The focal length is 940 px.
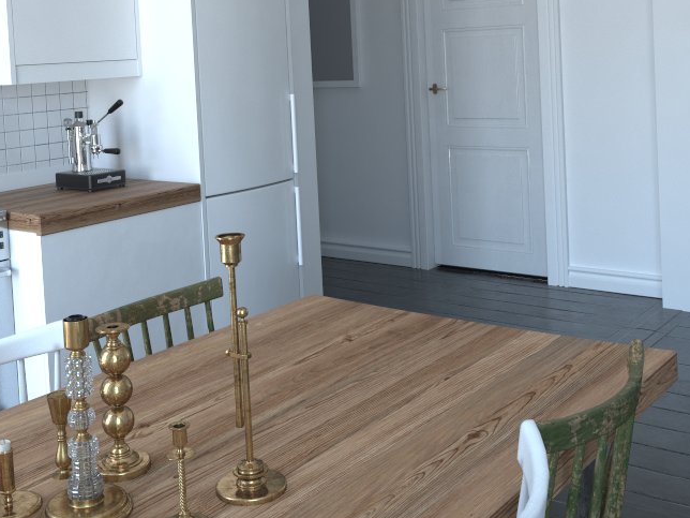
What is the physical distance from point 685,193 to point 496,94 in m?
1.28

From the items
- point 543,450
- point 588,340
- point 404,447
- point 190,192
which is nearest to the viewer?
point 543,450

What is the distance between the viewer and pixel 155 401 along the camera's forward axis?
1.98m

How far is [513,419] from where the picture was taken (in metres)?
1.81

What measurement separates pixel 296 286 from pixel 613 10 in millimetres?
2268

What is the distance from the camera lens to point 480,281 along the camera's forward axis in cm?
567

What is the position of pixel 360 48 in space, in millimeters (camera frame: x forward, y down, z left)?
(5987, -1347, -103)

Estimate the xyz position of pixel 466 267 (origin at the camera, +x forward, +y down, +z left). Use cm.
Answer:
(613, 5, -77)

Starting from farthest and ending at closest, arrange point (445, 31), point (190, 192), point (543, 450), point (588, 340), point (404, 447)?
point (445, 31)
point (190, 192)
point (588, 340)
point (404, 447)
point (543, 450)

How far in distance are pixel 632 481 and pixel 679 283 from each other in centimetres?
197

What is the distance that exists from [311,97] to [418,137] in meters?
1.46

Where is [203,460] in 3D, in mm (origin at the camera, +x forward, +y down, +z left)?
(1710, 341, 246)

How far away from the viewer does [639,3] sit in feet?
16.0

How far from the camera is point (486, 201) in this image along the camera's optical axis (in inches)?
226

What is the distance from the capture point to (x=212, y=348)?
2.30m

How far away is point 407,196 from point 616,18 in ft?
5.70

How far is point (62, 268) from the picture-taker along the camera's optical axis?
3.40 m

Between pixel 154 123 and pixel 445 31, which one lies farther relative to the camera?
pixel 445 31

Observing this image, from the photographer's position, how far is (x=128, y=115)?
13.4 ft

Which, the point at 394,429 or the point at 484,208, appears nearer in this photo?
the point at 394,429

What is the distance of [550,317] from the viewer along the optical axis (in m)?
4.90

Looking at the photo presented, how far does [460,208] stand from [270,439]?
4.21m

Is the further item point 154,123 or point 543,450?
point 154,123
